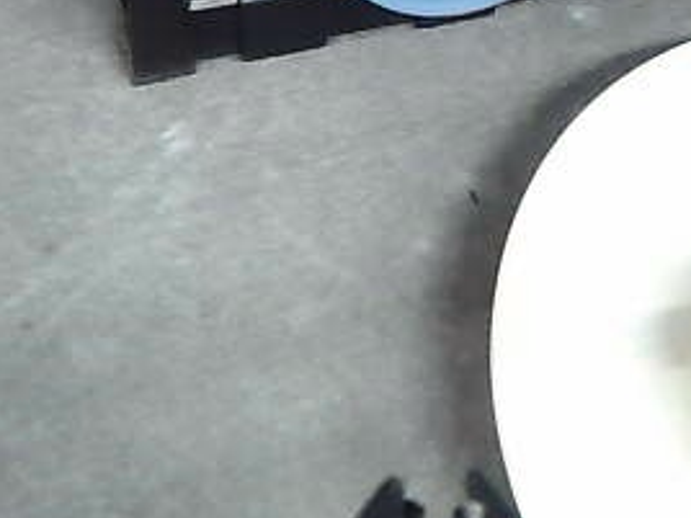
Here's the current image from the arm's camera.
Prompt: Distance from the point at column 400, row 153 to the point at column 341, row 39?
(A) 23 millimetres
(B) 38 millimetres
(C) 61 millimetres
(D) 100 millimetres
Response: B

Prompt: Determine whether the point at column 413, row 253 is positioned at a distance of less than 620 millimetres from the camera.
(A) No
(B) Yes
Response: B

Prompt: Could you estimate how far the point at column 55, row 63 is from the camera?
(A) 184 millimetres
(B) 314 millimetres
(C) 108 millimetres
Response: B

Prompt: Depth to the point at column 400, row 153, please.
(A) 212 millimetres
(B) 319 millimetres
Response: B

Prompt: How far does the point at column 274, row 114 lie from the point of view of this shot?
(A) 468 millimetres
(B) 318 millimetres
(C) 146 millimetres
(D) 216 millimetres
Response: B

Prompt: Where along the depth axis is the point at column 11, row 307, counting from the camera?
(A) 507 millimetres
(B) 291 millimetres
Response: B

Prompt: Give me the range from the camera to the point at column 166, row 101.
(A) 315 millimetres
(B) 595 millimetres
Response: A

